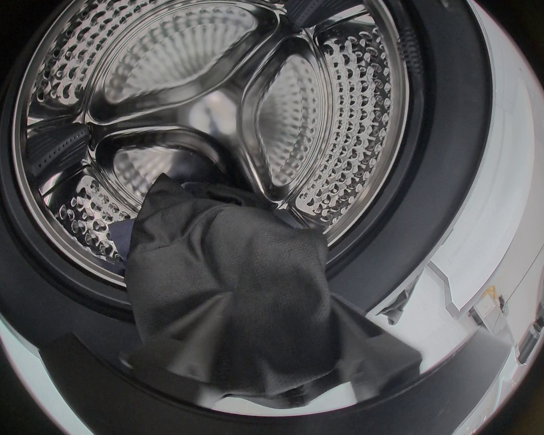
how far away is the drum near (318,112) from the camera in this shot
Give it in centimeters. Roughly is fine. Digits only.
27
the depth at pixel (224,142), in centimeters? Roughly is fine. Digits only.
23
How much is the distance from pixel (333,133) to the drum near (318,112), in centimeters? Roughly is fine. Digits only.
6
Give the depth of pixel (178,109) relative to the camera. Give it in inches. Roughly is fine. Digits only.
7
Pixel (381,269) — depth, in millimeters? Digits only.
104
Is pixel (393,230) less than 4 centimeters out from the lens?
No
